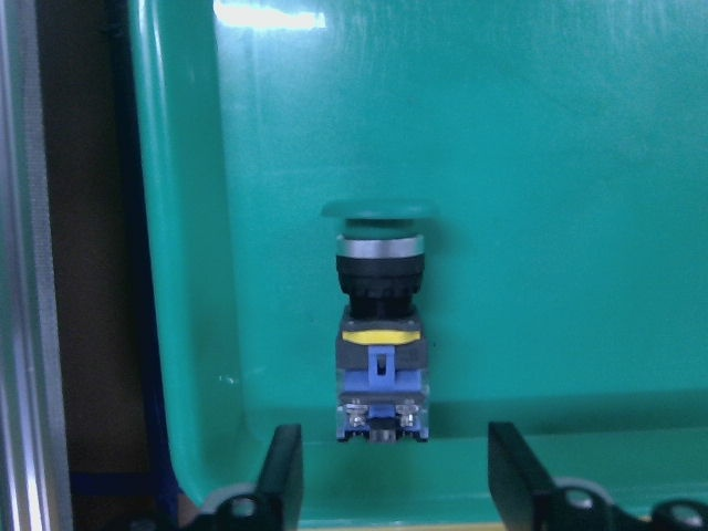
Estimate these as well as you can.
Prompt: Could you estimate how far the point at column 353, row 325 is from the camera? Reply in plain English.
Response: Along the camera's viewing axis, the point at column 353, row 325 is 16.1 cm out.

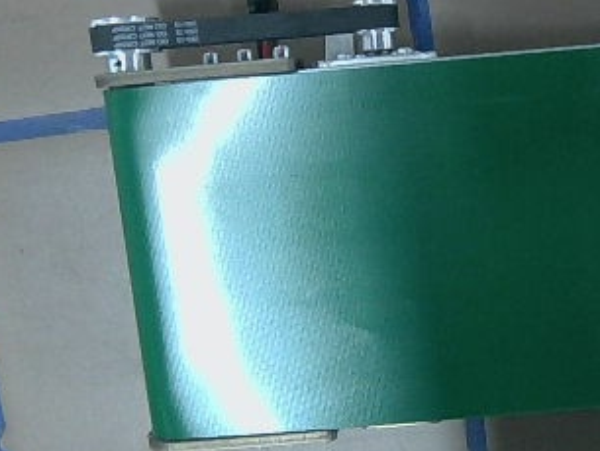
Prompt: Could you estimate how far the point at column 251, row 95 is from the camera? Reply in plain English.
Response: Along the camera's viewing axis, the point at column 251, row 95 is 36.2 cm out.

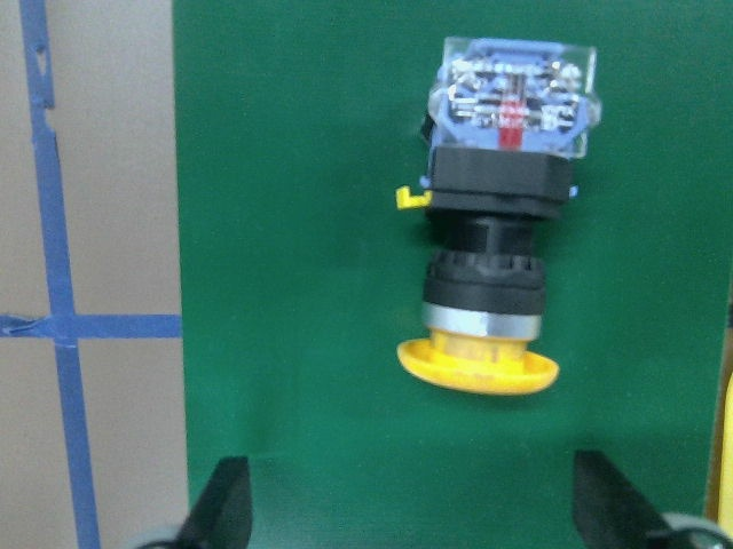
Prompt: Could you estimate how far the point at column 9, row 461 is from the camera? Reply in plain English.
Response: Along the camera's viewing axis, the point at column 9, row 461 is 23.1 cm out.

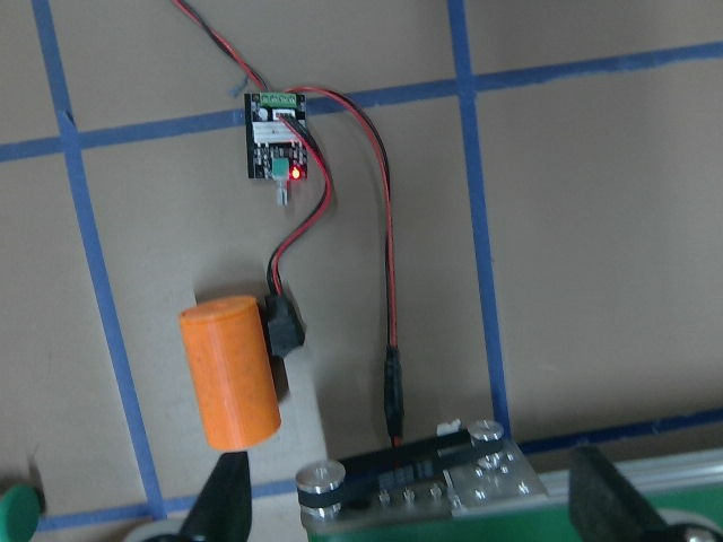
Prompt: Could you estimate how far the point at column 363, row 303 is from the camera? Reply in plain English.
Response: Along the camera's viewing axis, the point at column 363, row 303 is 33.7 cm out.

